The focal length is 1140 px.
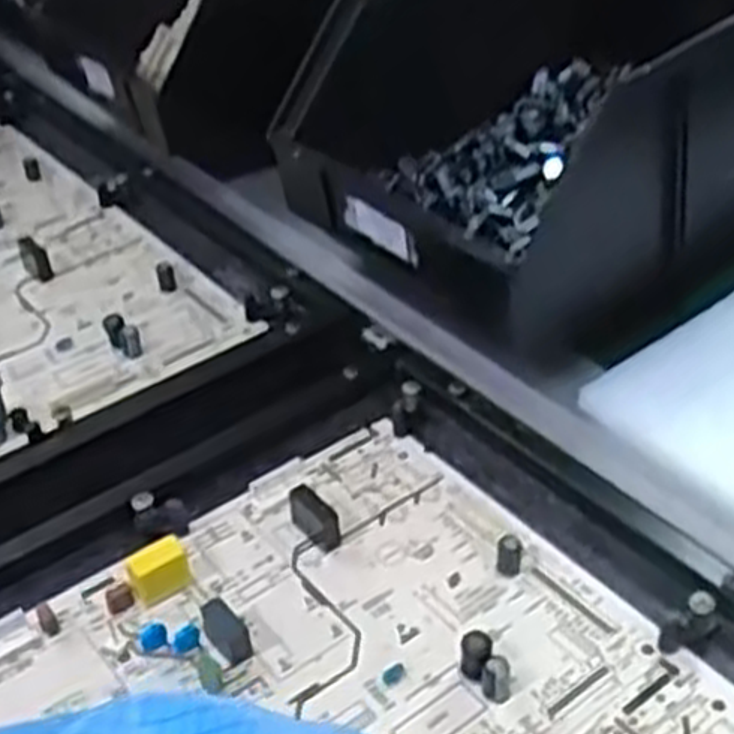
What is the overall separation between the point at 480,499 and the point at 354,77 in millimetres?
204

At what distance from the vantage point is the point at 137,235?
1.848ft

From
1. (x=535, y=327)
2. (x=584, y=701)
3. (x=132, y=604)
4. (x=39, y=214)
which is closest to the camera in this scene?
(x=584, y=701)

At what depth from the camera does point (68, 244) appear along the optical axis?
1.812 ft

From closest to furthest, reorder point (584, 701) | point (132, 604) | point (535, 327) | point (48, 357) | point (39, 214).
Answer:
point (584, 701) → point (132, 604) → point (535, 327) → point (48, 357) → point (39, 214)

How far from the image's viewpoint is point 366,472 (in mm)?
422

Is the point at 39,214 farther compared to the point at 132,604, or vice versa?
the point at 39,214

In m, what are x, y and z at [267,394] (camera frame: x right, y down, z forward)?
(-0.039, 0.011, 0.446)

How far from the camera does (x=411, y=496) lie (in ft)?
1.35

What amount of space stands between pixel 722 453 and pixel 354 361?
14.9cm

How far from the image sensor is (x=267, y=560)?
0.39 m

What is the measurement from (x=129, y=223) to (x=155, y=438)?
17.7cm

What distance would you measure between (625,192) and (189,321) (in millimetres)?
199

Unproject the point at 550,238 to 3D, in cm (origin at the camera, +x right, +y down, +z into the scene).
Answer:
(6.5, -4.6, 40.4)

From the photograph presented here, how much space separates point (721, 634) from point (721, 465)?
0.07m

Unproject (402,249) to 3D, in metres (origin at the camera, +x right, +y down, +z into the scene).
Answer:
(0.013, -0.045, 0.436)

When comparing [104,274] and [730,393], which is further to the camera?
[104,274]

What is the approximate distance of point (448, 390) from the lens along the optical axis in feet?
1.44

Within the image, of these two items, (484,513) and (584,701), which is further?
(484,513)

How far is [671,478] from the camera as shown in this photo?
1.300ft

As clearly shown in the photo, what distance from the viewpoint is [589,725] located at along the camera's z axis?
1.094 ft

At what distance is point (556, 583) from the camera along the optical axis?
375 millimetres

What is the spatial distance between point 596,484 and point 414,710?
111mm
